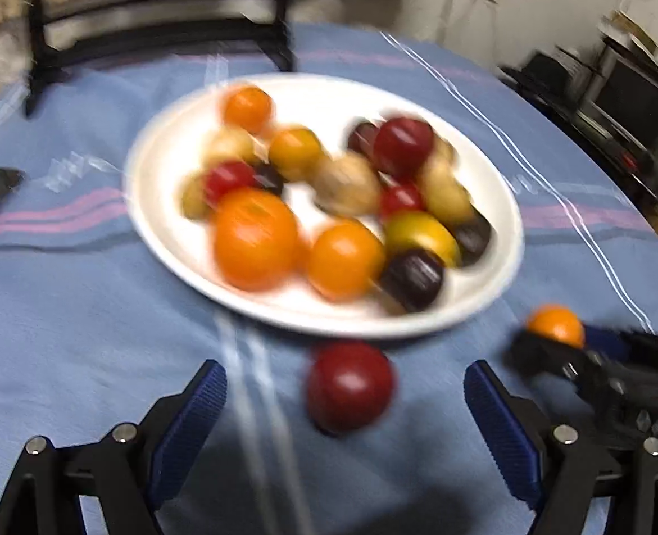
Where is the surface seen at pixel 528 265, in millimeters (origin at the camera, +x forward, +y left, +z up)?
(220, -144, 2)

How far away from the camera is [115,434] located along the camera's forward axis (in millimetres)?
67

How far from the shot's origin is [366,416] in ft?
0.376

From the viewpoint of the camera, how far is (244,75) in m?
0.359

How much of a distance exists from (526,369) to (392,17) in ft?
3.856

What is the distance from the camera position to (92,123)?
243 mm

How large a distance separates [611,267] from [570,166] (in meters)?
0.173

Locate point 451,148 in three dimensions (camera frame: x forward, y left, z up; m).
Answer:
(0.236, -0.091, 0.089)

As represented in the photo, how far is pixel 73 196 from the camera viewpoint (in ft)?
0.605

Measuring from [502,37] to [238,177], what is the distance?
1.405m

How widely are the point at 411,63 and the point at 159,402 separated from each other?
530 millimetres

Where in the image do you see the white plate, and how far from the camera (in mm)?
(502, 228), 206 mm

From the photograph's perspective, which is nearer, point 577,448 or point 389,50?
point 577,448

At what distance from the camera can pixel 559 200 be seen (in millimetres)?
280

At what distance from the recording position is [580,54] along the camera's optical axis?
101.7cm

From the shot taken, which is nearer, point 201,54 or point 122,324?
point 122,324

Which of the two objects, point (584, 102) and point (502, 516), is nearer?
point (502, 516)

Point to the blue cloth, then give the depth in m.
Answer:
(63,318), 0.137 m

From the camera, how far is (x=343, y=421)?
0.114m
